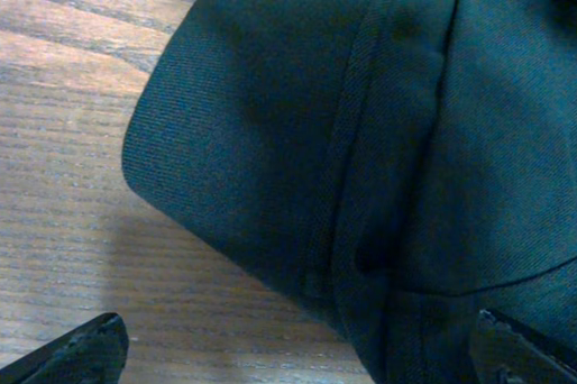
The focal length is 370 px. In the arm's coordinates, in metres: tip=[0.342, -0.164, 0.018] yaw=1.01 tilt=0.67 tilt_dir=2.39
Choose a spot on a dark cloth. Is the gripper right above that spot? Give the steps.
Dark cloth: pixel (395, 146)
Where the gripper would land: (285, 320)
Gap right in the image ≈ 0.030 m
Gap up in the image ≈ 0.054 m
Image right, in the arm's axes = (cos(yaw), sin(yaw)) = (cos(1.01), sin(1.01)) = (0.532, 0.847)
Image up, in the arm's axes = (-sin(yaw), cos(yaw)) = (-0.847, 0.532)
Move = gap right × image right + gap up × image up = 0.030 × (0.532, 0.847) + 0.054 × (-0.847, 0.532) = (-0.030, 0.054) m
Target = tip + move = (0.342, -0.164) + (-0.030, 0.054) = (0.312, -0.110) m
Distance to move = √((-0.030)² + 0.054²) = 0.062 m
Lined up (within 0.02 m)? 0.062 ≥ 0.02, so no
